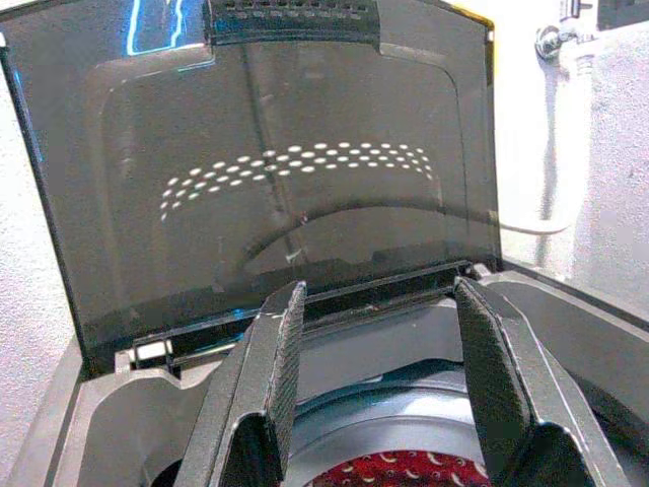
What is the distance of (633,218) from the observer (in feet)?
2.25

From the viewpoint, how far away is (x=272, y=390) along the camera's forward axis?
2.82 inches

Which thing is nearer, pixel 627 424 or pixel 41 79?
pixel 41 79

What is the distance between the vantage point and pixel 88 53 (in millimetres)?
302

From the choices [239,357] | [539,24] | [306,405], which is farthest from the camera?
[539,24]

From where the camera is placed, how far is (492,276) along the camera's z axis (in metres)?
0.44

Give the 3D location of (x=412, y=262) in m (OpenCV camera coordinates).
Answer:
(0.092, 0.026, 0.445)

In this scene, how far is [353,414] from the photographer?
49.5 cm

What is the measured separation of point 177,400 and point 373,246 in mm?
231

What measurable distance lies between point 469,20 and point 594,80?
16.57 inches

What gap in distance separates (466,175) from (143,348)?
36.2 cm

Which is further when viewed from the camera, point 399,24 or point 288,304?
point 399,24

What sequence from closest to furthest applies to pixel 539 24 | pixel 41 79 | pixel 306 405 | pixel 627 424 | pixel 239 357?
pixel 239 357, pixel 41 79, pixel 627 424, pixel 306 405, pixel 539 24

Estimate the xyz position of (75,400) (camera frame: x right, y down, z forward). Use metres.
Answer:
(-0.180, 0.116, 0.291)

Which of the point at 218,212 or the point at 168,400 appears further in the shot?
the point at 218,212

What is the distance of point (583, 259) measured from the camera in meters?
0.77

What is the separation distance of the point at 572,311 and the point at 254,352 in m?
0.39

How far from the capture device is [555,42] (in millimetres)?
635

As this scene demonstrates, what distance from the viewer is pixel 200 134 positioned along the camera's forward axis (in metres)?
0.34

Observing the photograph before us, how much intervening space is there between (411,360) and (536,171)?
39.9cm

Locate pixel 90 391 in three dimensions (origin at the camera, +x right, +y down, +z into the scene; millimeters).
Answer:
(-175, 114, 302)

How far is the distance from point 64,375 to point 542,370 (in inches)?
13.67

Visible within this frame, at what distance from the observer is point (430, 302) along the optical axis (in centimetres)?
43.8
